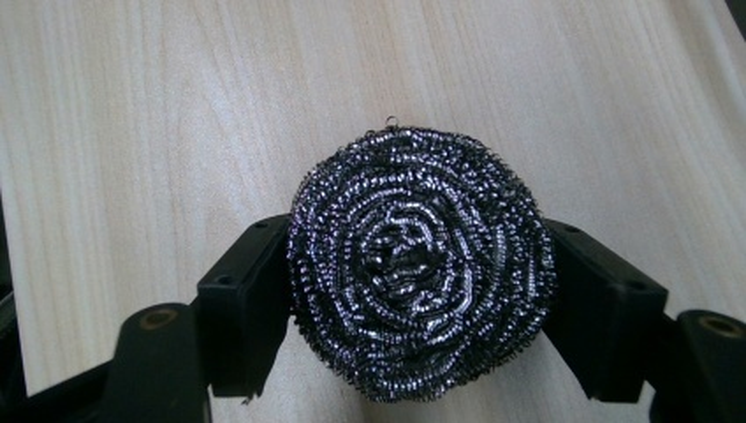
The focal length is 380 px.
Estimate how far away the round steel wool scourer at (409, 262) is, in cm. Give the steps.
Physical size ≈ 4.9 cm
Endpoints: (300, 327), (529, 192)
Apparent size = √((529 - 300)² + (327 - 192)²) = 266 px
Depth = focal length · physical size / apparent size = 380 · 4.9 / 266 = 7.0 cm
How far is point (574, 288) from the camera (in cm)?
7.3
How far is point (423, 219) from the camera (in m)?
0.067
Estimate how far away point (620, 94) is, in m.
0.112
